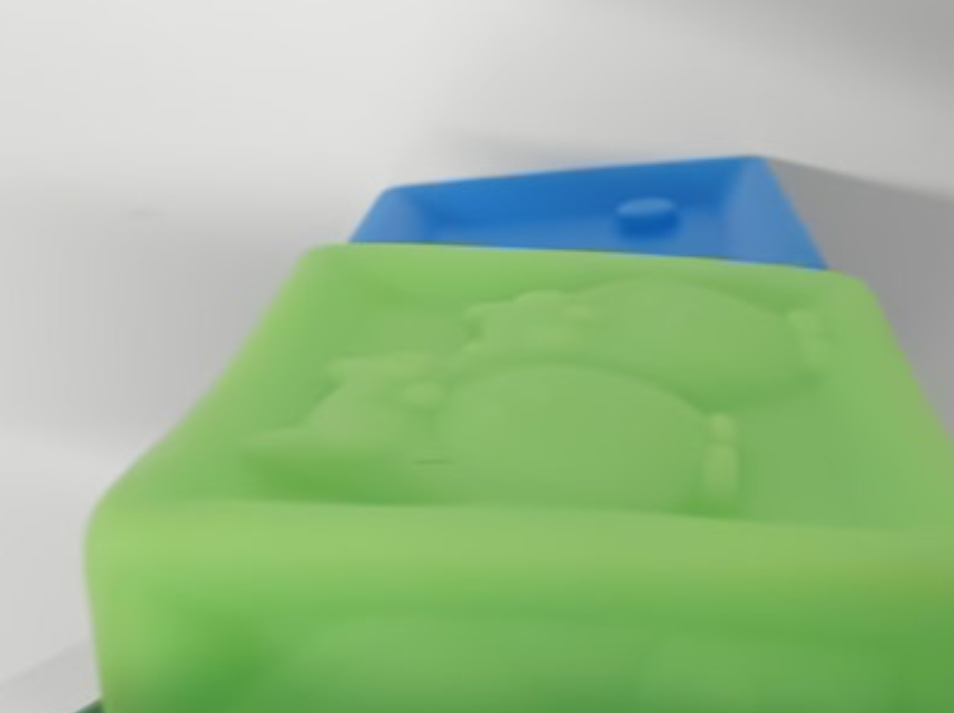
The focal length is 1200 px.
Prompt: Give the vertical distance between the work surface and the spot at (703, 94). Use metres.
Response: 0.000 metres.

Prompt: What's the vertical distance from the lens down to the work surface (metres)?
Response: 0.163 metres.

